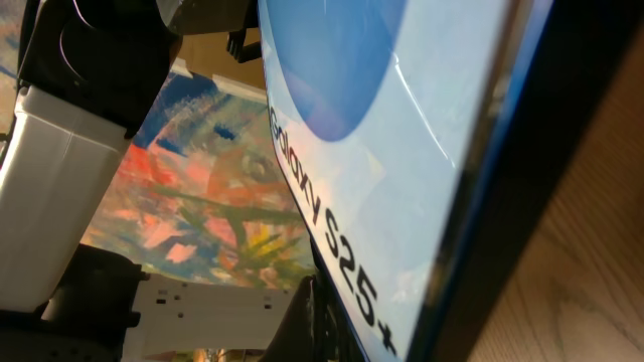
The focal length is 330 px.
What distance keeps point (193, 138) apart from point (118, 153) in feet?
2.421

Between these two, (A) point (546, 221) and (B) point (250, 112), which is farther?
(B) point (250, 112)

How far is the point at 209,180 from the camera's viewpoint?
101.4 centimetres

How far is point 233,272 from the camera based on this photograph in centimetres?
141.2

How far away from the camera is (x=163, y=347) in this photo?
294mm

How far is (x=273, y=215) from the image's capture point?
3.823ft

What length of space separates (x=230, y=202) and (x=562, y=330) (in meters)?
0.956

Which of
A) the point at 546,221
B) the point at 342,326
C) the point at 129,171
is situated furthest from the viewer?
the point at 129,171

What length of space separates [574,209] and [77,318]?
46.1cm

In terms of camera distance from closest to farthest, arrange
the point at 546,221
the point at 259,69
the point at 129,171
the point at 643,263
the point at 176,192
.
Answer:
the point at 643,263 < the point at 546,221 < the point at 259,69 < the point at 129,171 < the point at 176,192

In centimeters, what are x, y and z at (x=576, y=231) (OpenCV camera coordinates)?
(24.4, 5.0, 30.7)

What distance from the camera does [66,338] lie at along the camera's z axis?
257 mm

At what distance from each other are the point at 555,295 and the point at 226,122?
30.58 inches

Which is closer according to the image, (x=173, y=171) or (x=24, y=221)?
(x=24, y=221)

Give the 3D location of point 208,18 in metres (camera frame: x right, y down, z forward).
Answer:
(-0.028, -0.041, 0.082)

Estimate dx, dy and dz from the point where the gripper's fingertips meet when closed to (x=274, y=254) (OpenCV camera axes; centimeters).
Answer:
(-18.3, 27.7, 124.7)

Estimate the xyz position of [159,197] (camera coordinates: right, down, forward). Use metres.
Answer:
(-0.511, 0.059, 1.044)

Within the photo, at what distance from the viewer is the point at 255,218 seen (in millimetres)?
1166

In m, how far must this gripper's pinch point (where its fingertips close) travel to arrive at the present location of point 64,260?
0.239

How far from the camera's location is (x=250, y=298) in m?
0.349

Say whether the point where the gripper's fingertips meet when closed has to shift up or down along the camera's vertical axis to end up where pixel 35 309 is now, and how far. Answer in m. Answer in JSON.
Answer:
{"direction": "down", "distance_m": 0.068}

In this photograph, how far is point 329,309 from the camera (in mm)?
74

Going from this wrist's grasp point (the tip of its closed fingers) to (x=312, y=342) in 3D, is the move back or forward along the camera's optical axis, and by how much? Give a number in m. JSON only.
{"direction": "back", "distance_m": 0.034}

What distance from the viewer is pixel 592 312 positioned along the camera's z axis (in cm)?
28.1

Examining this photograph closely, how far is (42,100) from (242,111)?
696mm

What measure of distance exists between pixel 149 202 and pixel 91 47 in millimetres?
1015
